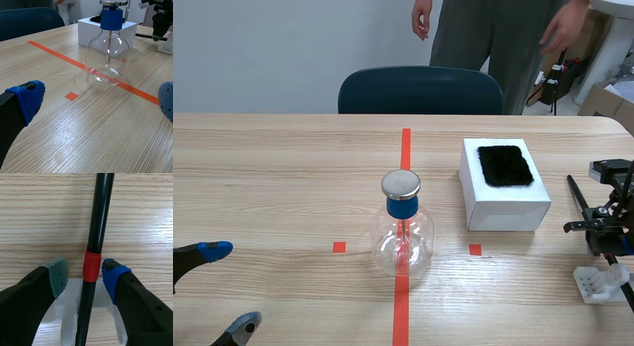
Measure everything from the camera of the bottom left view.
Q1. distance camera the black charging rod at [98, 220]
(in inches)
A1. 3.5 inches

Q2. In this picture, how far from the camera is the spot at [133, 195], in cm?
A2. 11.9 centimetres

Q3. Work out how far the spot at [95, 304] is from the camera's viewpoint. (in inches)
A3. 6.0 inches

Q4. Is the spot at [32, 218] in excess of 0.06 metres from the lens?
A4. yes

